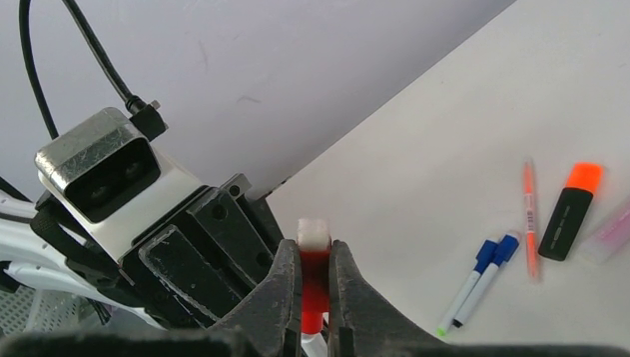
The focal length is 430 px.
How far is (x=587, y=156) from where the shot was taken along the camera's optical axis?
17.13 inches

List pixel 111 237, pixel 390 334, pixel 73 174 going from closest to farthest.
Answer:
pixel 390 334 → pixel 73 174 → pixel 111 237

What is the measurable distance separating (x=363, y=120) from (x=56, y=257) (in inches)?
18.39

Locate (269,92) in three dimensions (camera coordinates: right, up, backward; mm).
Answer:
(-70, 131, -670)

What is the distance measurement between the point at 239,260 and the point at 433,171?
1.258 feet

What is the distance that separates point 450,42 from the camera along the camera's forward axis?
72.7cm

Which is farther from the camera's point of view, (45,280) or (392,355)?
(45,280)

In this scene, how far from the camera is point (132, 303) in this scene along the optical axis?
0.36 meters

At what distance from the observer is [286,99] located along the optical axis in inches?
26.93

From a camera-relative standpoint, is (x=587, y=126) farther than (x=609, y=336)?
Yes

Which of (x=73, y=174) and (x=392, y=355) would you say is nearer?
(x=392, y=355)

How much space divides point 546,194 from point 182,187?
37.1 cm

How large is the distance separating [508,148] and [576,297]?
197 millimetres

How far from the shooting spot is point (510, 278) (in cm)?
39.8

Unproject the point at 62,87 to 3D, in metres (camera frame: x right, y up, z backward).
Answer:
(-0.333, 0.119, -0.577)

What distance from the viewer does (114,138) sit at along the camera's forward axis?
188 millimetres

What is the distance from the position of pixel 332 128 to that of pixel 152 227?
1.786ft

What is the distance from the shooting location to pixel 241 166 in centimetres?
72.4

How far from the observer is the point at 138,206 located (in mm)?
215

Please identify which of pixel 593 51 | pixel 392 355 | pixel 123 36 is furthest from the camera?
pixel 123 36

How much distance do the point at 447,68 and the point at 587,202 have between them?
1.085ft

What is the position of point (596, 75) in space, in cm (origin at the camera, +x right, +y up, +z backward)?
(32.6, 11.9, -49.5)

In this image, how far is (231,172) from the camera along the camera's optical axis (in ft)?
2.36
